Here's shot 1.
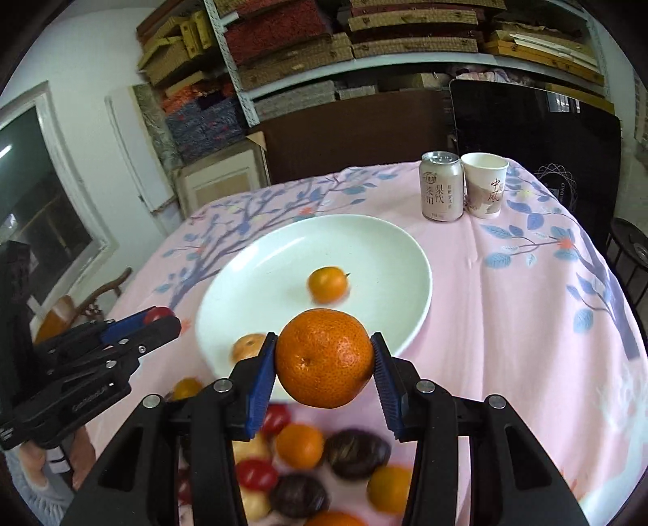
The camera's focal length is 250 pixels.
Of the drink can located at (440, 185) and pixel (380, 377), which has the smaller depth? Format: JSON {"result": "pixel (380, 377)"}
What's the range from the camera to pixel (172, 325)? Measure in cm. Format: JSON {"result_cm": 15.3}
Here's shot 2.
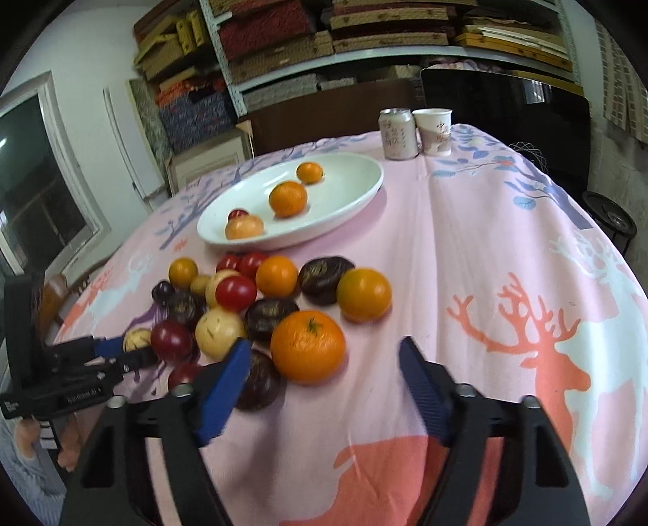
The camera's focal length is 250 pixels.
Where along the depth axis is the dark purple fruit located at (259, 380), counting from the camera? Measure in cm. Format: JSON {"result_cm": 13.6}
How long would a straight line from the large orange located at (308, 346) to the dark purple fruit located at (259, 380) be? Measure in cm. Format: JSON {"result_cm": 3.9}
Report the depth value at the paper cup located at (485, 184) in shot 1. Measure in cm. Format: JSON {"result_cm": 26.9}
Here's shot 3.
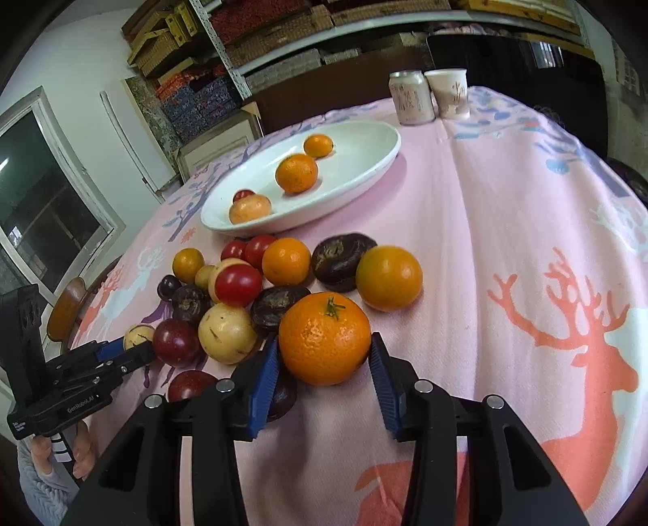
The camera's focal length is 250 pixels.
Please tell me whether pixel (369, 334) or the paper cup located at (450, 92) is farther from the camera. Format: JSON {"result": "paper cup located at (450, 92)"}
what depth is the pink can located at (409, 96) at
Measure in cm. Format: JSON {"result_cm": 29.4}
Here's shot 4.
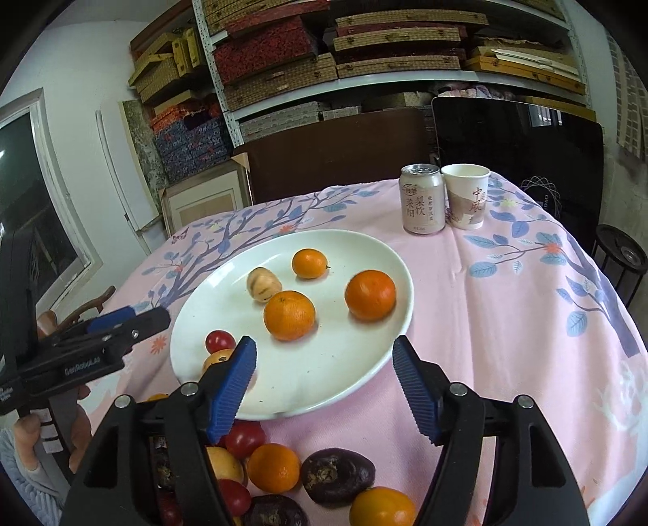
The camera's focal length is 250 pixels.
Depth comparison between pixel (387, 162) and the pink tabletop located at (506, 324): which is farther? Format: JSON {"result": "pixel (387, 162)"}
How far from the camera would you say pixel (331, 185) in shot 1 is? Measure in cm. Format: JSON {"result_cm": 49.2}
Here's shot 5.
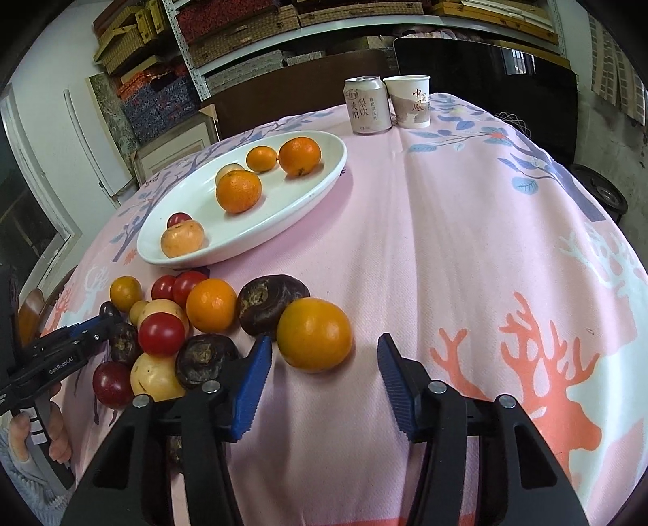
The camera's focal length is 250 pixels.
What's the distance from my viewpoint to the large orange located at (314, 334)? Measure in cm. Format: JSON {"result_cm": 11.0}
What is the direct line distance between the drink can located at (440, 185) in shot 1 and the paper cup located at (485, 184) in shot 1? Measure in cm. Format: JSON {"result_cm": 6.7}
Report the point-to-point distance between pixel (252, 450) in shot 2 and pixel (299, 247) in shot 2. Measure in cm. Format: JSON {"result_cm": 19.6}
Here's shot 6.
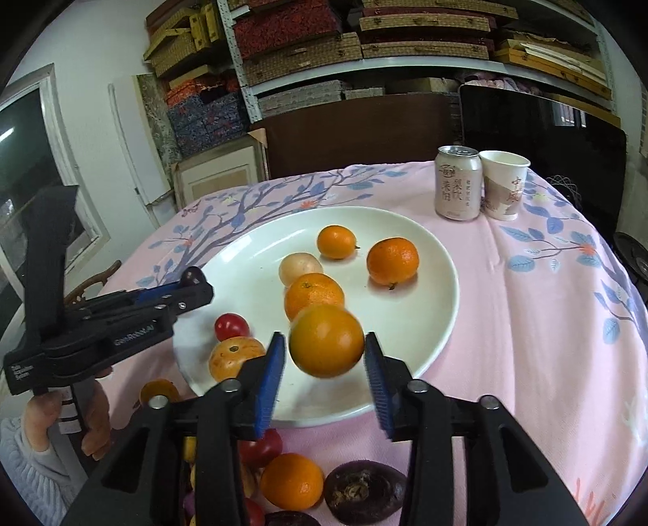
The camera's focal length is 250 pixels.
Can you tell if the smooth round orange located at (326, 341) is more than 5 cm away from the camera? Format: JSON {"result": true}
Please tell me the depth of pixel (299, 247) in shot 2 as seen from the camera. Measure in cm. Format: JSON {"result_cm": 25.9}
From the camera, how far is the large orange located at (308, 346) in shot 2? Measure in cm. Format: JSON {"result_cm": 13.2}
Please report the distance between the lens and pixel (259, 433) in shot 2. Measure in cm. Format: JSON {"result_cm": 12.7}
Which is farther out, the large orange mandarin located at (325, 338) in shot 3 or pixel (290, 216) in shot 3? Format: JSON {"result": "pixel (290, 216) in shot 3"}
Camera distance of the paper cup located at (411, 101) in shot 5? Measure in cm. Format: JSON {"result_cm": 28.1}
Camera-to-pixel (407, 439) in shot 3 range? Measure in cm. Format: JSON {"result_cm": 6.4}
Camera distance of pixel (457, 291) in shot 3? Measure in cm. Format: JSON {"result_cm": 13.1}
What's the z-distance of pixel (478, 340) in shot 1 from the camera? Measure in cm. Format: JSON {"result_cm": 19.0}
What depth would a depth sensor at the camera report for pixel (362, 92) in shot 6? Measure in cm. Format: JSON {"result_cm": 85.3}
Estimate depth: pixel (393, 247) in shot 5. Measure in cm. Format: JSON {"result_cm": 17.0}
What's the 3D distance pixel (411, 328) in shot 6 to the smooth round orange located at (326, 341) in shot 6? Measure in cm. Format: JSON {"result_cm": 9.6}
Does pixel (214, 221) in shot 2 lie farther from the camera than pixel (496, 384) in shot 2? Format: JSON {"result": true}
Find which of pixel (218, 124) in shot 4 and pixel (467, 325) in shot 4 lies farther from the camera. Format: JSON {"result": "pixel (218, 124) in shot 4"}
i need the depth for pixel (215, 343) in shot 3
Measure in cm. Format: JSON {"result_cm": 14.2}
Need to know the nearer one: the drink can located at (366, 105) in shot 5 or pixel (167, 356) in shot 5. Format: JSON {"result": "pixel (167, 356) in shot 5"}
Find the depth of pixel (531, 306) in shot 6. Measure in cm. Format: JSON {"result_cm": 16.4}
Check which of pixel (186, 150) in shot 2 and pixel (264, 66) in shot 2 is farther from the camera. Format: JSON {"result": "pixel (186, 150) in shot 2"}
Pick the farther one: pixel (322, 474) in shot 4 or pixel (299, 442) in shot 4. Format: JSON {"result": "pixel (299, 442) in shot 4"}
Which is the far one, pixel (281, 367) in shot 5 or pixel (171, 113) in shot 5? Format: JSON {"result": "pixel (171, 113) in shot 5"}
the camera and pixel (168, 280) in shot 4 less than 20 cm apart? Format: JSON {"result": false}
